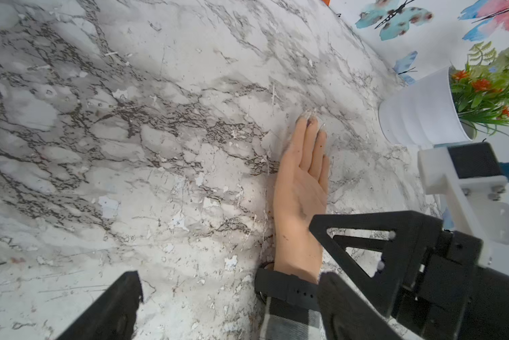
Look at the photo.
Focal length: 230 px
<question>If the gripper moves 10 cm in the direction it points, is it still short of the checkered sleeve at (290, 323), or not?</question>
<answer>no</answer>
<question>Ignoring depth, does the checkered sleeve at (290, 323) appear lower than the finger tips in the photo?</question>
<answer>Yes.</answer>
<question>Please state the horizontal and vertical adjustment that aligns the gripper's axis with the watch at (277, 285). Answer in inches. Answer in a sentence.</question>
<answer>In gripper coordinates, pointing the fingers straight at the watch at (277, 285) calls for a shift of 1.9 in right and 4.7 in down.</answer>
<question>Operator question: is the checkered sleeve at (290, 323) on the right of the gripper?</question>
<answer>yes</answer>
